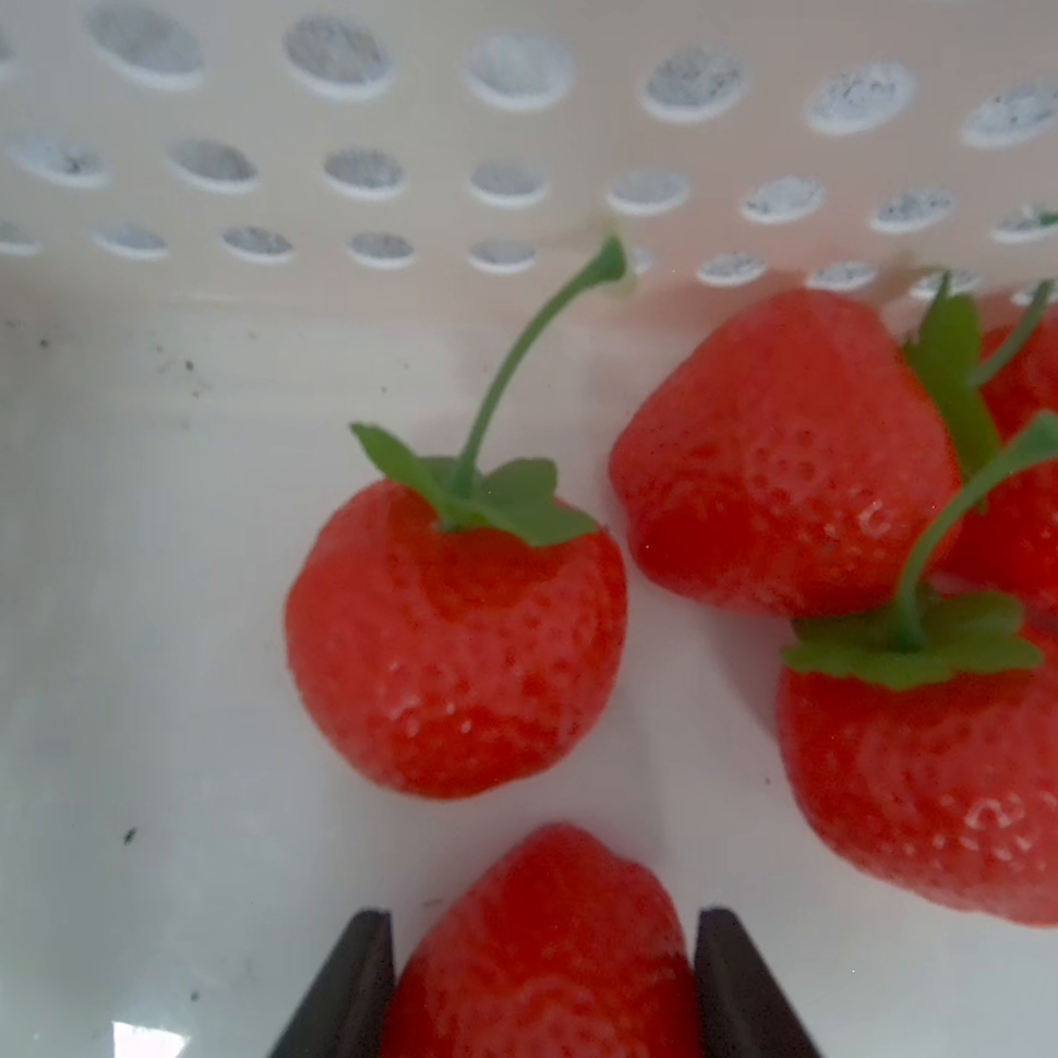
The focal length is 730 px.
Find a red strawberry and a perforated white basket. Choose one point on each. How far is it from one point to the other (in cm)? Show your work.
Red strawberry: at (780, 461), depth: about 8.4 cm
Perforated white basket: at (31, 183), depth: about 7.7 cm
Gap in the image plane: about 8.5 cm
Depth gap = 8.4 - 7.7 = 0.7 cm
Distance = sqrt(gap in the image plane^2 + depth gap^2) = sqrt(8.5^2 + 0.7^2) = 8.5 cm
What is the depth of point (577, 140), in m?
0.07
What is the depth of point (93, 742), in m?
0.11
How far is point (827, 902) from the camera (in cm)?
11.4
